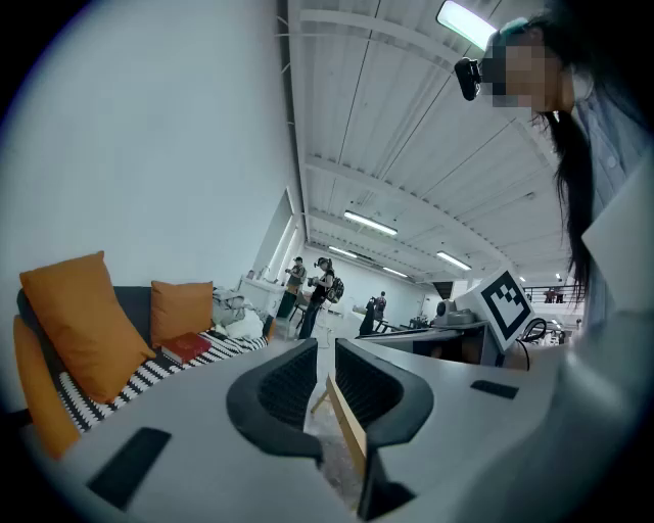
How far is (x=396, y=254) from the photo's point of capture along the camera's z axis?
14.049 ft

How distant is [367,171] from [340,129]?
0.776 meters

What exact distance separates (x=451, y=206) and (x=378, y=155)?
1.469 meters

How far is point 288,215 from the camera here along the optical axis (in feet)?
11.558

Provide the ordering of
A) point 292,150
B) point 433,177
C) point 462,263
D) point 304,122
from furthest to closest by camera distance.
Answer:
1. point 462,263
2. point 292,150
3. point 433,177
4. point 304,122

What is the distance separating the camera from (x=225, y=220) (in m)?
1.222

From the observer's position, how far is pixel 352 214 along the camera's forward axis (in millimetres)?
2937

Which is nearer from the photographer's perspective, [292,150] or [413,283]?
[292,150]

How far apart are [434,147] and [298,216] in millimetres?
3238

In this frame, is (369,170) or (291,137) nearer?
(291,137)

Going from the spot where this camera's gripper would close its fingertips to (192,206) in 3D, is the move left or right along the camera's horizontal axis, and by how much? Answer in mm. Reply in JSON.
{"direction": "left", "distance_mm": 914}

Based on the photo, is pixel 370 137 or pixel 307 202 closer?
pixel 370 137

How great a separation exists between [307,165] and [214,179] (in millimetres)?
1657

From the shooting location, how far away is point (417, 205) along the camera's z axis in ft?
7.197

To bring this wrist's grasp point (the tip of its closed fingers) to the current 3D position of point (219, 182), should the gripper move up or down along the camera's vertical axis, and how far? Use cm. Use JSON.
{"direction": "up", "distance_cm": 69.2}

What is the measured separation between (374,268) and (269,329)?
3695 millimetres

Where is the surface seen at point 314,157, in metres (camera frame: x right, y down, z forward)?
(-0.201, -1.693, 2.161)

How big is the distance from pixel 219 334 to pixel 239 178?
1.347 meters

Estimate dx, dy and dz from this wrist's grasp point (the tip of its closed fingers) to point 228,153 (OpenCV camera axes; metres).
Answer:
(-0.769, -0.910, 0.812)

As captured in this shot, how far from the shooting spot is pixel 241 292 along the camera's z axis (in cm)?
183.8

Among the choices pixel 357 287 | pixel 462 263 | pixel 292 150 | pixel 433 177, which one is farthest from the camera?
pixel 357 287

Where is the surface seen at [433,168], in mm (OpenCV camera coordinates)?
(1405, -1269, 1596)

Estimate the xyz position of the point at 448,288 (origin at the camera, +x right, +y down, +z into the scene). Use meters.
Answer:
(4.137, 0.835, 4.450)

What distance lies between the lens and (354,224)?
3940mm

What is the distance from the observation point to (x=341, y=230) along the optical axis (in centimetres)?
418.8

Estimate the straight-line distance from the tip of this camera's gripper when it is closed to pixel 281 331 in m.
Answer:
2.865

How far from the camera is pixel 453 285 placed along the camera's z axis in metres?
4.348
